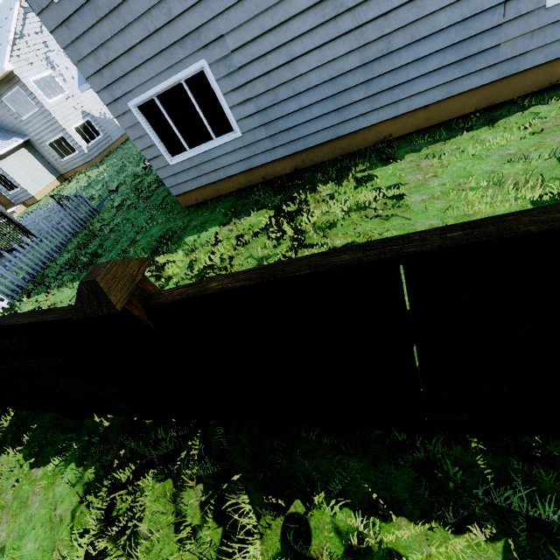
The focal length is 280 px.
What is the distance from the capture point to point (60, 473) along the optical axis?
11.2ft

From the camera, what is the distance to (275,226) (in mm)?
5062

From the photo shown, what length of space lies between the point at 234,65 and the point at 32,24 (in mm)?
23837

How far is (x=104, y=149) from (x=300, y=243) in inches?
938

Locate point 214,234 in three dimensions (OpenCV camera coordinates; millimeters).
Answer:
(-1393, -963, 5984)

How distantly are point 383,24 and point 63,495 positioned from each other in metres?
7.72

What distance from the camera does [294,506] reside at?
2.25 meters

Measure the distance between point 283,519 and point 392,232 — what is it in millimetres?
3442

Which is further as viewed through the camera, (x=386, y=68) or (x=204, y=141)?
(x=204, y=141)

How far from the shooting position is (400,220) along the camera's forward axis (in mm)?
3996

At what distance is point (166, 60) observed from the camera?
511 cm

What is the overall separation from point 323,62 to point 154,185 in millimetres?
7821

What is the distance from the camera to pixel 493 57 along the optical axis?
4.41m

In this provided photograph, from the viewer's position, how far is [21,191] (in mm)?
19828

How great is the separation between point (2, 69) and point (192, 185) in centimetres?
1932

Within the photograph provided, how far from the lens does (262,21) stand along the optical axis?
14.8ft

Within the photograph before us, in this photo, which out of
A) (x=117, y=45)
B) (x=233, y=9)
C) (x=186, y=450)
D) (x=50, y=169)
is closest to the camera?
(x=186, y=450)

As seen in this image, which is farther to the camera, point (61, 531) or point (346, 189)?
point (346, 189)

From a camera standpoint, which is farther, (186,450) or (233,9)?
(233,9)

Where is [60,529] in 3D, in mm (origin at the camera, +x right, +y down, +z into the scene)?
(-2333, 2659, 2980)

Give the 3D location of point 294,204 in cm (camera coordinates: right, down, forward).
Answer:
(28, -146, 539)

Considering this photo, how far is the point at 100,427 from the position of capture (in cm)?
366

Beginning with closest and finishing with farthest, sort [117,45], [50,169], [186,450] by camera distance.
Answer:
[186,450] → [117,45] → [50,169]
